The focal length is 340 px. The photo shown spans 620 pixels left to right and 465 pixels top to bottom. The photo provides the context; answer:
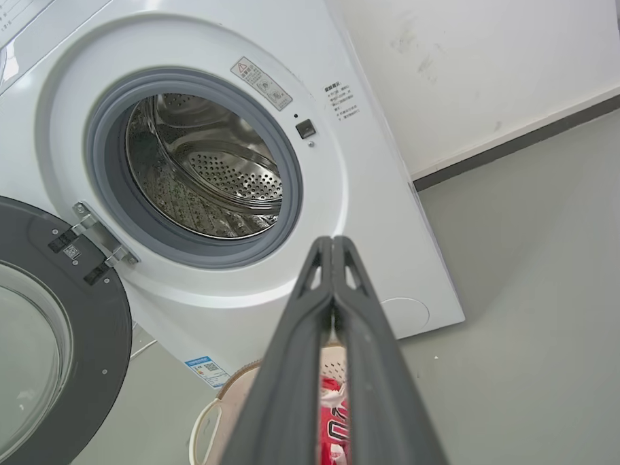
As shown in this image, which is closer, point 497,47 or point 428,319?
point 428,319

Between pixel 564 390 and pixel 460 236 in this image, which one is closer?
pixel 564 390

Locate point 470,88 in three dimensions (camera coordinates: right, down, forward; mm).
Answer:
(461, -417, 927)

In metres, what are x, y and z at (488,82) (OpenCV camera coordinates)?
(0.509, -0.430, 0.911)

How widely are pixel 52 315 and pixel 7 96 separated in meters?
0.324

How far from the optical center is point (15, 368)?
0.493 m

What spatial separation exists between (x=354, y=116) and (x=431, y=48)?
641mm

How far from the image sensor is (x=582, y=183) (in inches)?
30.17

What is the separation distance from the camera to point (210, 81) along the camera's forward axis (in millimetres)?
444

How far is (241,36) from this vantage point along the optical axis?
0.397m

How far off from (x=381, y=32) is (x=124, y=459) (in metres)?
1.299

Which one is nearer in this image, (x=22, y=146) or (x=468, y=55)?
(x=22, y=146)

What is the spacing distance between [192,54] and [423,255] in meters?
0.445

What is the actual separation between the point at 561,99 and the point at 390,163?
2.691 feet

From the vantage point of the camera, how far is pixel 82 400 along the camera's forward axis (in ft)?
1.806

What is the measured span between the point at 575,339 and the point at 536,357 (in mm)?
69

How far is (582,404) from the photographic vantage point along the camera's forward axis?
1.471 feet

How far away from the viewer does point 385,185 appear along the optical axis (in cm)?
48.1

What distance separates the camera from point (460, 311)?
0.610 metres

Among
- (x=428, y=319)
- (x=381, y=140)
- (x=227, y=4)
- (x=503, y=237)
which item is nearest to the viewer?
(x=227, y=4)

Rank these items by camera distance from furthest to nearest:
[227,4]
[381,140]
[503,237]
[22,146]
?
[503,237], [22,146], [381,140], [227,4]

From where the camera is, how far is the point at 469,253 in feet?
2.591

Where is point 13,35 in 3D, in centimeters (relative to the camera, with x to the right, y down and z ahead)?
(-38.2, -25.4, 42.4)
